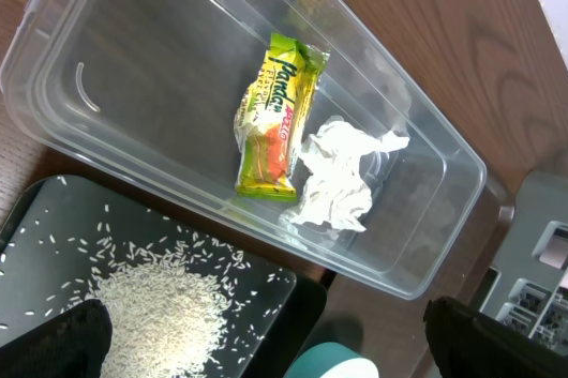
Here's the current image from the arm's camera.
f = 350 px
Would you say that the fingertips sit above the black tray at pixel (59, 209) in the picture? no
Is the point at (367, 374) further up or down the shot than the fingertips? down
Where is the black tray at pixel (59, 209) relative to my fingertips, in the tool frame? 5.5 inches to the left, then 1.6 inches down, then 5.4 inches forward
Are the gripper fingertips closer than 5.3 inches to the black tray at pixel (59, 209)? no
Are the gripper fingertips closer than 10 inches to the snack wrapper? yes
